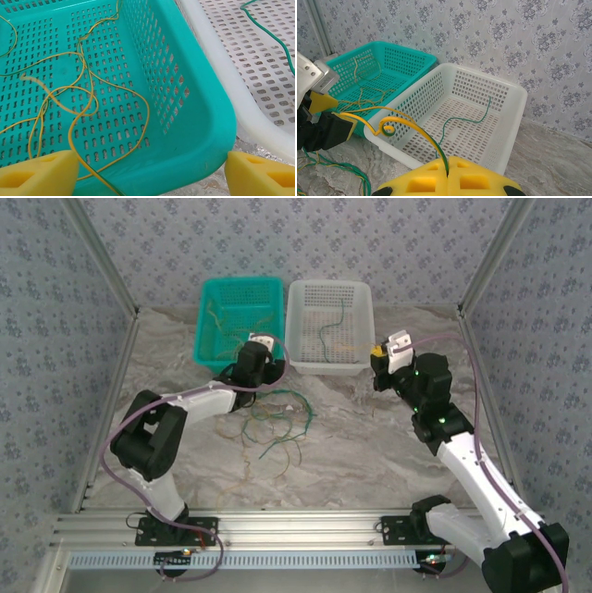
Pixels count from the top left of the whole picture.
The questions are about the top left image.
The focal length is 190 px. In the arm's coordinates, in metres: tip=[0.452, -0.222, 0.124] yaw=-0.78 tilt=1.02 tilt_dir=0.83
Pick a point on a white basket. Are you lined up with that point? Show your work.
White basket: at (219, 70)
Going straight down, the gripper lands at: (151, 164)
Gap right in the image ≈ 0.041 m
Gap up in the image ≈ 0.051 m
Image right, in the arm's axes = (cos(yaw), sin(yaw)) = (cos(-0.78), sin(-0.78)) = (0.711, -0.703)
Image up, in the arm's axes = (-sin(yaw), cos(yaw)) = (0.703, 0.711)
Move = gap right * image right + gap up * image up = 0.041 * (0.711, -0.703) + 0.051 * (0.703, 0.711) = (0.065, 0.007) m
New position = tip + move = (0.452, -0.222) + (0.065, 0.007) = (0.517, -0.215) m
Length of the move = sqrt(0.065^2 + 0.007^2) = 0.065 m
Lined up (within 0.02 m)? 0.065 >= 0.02, so no
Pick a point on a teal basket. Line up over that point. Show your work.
Teal basket: at (194, 119)
Going straight down, the gripper lands at: (151, 164)
Gap right in the image ≈ 0.026 m
Gap up in the image ≈ 0.030 m
Image right, in the arm's axes = (cos(yaw), sin(yaw)) = (cos(-0.78), sin(-0.78)) = (0.711, -0.703)
Image up, in the arm's axes = (-sin(yaw), cos(yaw)) = (0.703, 0.711)
Move = gap right * image right + gap up * image up = 0.026 * (0.711, -0.703) + 0.030 * (0.703, 0.711) = (0.040, 0.003) m
New position = tip + move = (0.452, -0.222) + (0.040, 0.003) = (0.492, -0.219) m
Length of the move = sqrt(0.040^2 + 0.003^2) = 0.040 m
Lined up to begin with (within 0.02 m)? 0.040 >= 0.02, so no
